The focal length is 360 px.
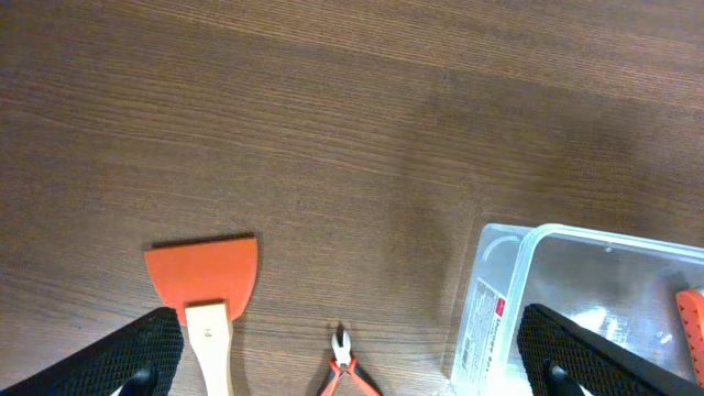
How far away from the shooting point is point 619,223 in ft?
1.122

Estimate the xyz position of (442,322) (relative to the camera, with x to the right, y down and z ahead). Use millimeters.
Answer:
(85, 117, 337)

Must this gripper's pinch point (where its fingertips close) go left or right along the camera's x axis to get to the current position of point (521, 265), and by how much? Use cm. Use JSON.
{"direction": "right", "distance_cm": 11.3}

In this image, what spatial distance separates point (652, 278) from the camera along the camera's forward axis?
0.347 meters

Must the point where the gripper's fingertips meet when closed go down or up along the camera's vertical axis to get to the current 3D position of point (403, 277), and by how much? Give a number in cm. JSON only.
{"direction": "down", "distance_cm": 4.0}

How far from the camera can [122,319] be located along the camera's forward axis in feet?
1.054

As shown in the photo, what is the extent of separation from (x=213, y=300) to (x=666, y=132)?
1.486 feet

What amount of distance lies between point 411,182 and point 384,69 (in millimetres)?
105

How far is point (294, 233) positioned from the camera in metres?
0.326

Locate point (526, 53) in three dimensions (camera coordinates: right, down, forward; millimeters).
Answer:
(160, -135, 329)

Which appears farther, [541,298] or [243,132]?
[541,298]

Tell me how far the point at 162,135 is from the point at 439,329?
310 mm

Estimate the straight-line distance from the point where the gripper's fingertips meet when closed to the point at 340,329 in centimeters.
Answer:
25.3

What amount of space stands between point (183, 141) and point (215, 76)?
0.064 meters

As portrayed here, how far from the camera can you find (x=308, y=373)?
0.333 metres

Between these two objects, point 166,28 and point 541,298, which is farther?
point 541,298

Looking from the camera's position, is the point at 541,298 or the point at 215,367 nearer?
the point at 215,367

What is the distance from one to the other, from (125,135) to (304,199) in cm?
16.7

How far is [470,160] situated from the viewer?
1.086 feet

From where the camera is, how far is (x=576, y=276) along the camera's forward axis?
34.2 centimetres

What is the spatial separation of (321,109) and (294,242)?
12.3 cm

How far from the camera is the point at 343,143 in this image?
32.4cm

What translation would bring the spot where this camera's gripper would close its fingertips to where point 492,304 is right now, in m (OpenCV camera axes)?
(0.106, 0.046, 0.175)

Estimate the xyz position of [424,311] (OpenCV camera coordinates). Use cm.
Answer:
(6.7, 10.6, 33.6)

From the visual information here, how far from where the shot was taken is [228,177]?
32.0cm
